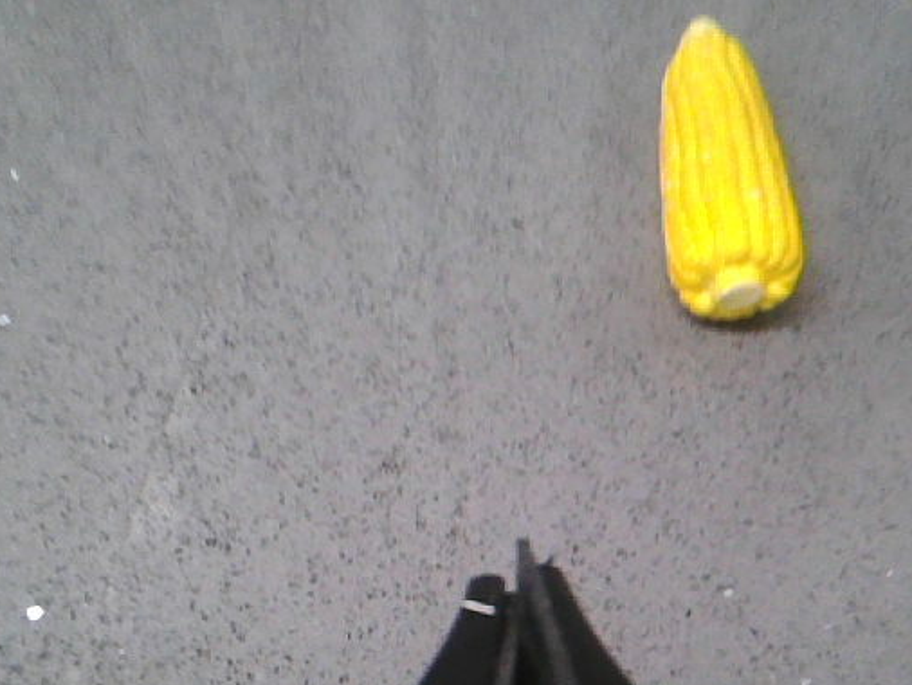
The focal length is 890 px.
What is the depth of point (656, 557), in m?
0.293
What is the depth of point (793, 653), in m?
0.274
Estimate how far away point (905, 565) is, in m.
0.292
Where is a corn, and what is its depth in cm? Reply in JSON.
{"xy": [732, 228], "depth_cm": 32.3}
